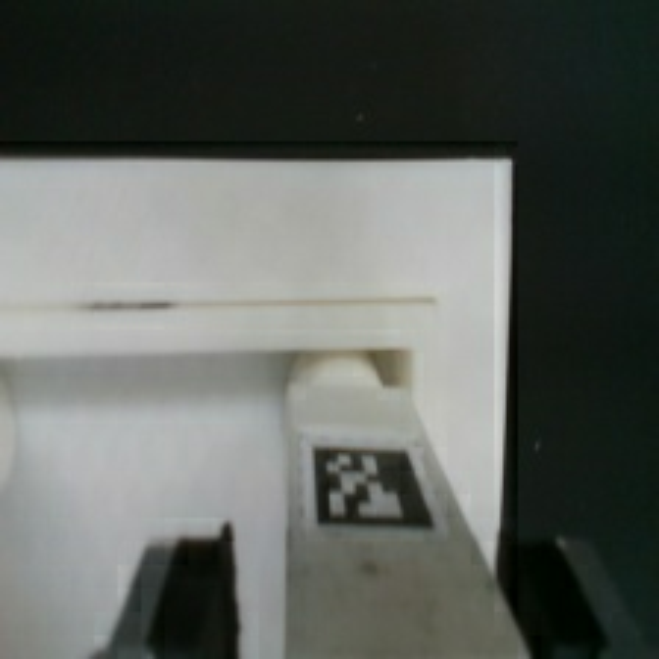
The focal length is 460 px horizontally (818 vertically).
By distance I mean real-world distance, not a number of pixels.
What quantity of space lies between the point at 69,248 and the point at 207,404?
0.049m

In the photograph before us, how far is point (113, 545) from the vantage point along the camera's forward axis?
15.2 cm

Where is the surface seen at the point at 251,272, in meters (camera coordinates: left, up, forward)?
(0.022, 0.008, 0.122)

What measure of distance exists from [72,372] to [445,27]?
0.132 meters

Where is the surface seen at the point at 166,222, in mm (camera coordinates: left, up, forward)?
(43, 15, 118)

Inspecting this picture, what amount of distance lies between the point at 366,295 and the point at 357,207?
14 millimetres

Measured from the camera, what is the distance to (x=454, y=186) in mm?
125

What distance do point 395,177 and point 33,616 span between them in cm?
14.0

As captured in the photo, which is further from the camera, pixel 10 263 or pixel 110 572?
pixel 110 572

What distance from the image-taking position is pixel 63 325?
118 millimetres

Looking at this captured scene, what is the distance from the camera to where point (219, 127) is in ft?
0.474

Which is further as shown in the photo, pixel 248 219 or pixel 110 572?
pixel 110 572

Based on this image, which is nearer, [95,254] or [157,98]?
[95,254]

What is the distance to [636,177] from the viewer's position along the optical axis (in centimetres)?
16.0

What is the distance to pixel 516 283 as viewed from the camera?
0.522 ft

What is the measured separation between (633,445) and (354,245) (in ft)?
0.393

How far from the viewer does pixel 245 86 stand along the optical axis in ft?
0.473

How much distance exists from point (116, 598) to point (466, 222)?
130 mm

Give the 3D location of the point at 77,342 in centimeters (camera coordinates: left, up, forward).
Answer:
(6.5, -0.3, 11.9)

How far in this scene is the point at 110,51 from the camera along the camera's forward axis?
13.9 centimetres

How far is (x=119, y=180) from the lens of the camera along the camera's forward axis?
4.56 inches
